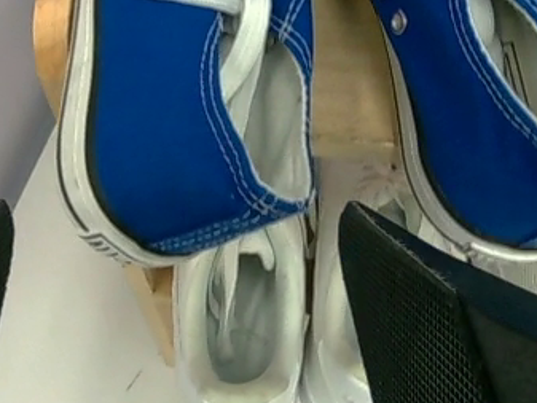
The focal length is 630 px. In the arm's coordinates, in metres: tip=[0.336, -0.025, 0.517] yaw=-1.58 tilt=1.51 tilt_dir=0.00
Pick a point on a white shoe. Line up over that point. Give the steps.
White shoe: at (239, 293)
Spot straight below the gripper: (208, 400)
Error right in the picture ≈ 0.018 m
Error up in the picture ≈ 0.064 m
Picture right, in the arm's axes = (cos(yaw), sin(yaw)) = (cos(-1.58), sin(-1.58)) = (-0.009, -1.000)
Picture up, in the arm's axes = (-sin(yaw), cos(yaw)) = (1.000, -0.009)
Move = error right × picture right + error up × picture up = 0.018 × (-0.009, -1.000) + 0.064 × (1.000, -0.009) = (0.064, -0.019) m
Goal = tip + move = (0.336, -0.025) + (0.064, -0.019) = (0.400, -0.044) m
Length of the move = √(0.064² + (-0.019)²) = 0.067 m
Lined up to begin with (within 0.02 m)? 0.067 ≥ 0.02, so no
